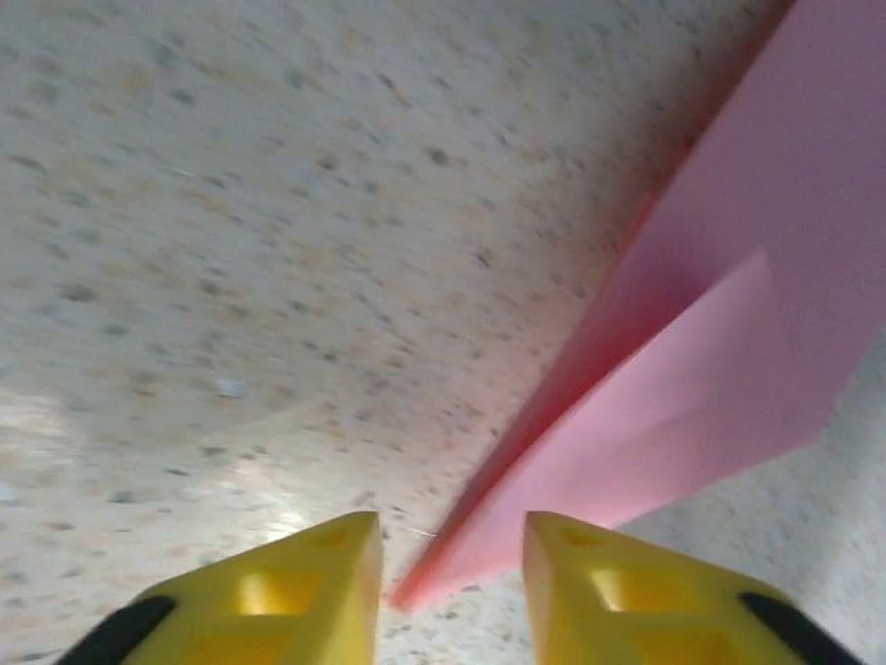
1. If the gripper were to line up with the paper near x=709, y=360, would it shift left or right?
Right.
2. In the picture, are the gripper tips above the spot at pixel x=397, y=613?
Yes.
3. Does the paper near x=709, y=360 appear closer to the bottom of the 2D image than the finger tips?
No.
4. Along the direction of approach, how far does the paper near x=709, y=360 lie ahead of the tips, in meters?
0.068 m.
